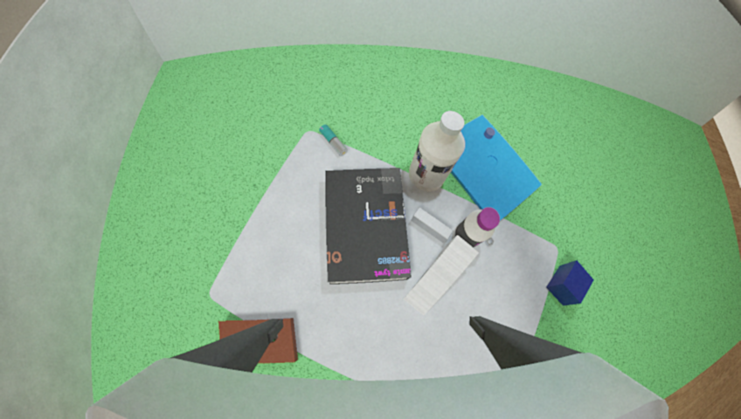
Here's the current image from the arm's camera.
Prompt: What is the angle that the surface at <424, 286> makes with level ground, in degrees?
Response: 28 degrees

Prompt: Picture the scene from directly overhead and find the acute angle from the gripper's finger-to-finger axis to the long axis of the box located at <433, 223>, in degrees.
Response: 36 degrees

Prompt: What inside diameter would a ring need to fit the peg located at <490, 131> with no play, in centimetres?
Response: 2 cm

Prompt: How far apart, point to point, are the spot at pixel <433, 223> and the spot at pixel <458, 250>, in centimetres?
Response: 6 cm

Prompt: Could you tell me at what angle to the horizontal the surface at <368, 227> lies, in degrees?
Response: 0 degrees

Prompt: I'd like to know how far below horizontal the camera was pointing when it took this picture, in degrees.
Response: 70 degrees

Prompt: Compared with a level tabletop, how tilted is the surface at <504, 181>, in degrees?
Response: 0 degrees

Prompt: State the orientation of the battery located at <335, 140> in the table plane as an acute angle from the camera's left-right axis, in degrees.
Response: 53 degrees

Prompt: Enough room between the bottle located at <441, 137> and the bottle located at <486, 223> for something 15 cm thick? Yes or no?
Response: no

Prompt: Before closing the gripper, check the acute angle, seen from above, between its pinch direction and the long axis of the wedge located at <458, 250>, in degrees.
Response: 49 degrees

